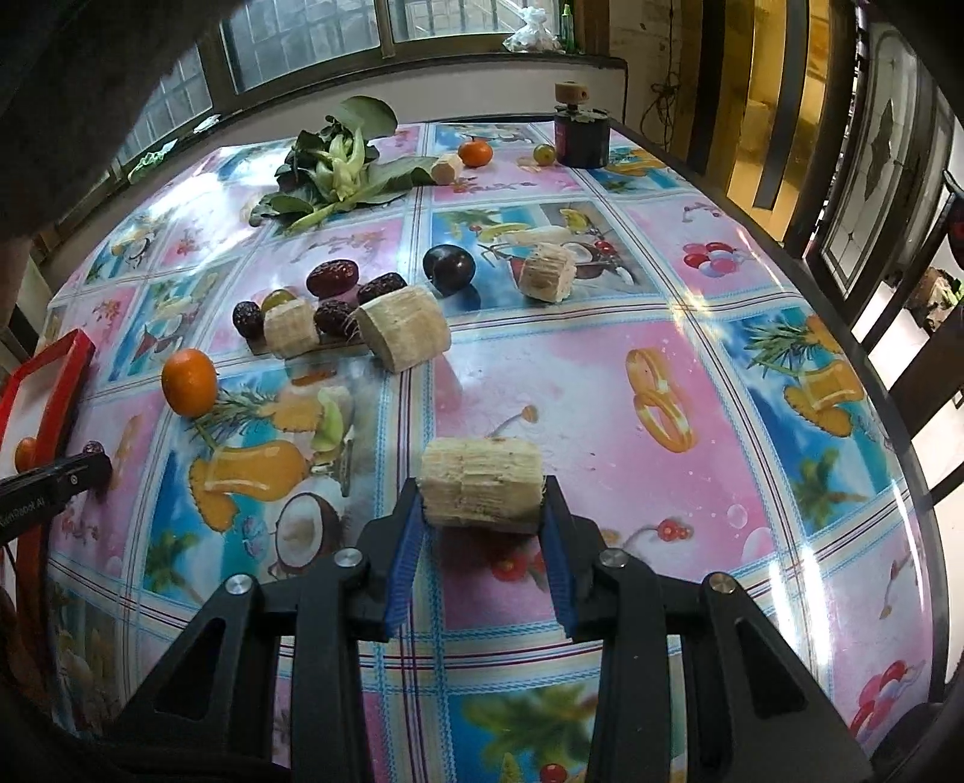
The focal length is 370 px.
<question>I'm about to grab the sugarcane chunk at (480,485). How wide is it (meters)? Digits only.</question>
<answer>0.035</answer>
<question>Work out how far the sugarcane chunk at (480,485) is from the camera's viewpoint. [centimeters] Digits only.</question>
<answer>10.0</answer>
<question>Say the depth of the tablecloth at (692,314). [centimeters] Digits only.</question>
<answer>16.5</answer>
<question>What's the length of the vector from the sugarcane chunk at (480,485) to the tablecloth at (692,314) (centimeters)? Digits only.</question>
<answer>14.5</answer>
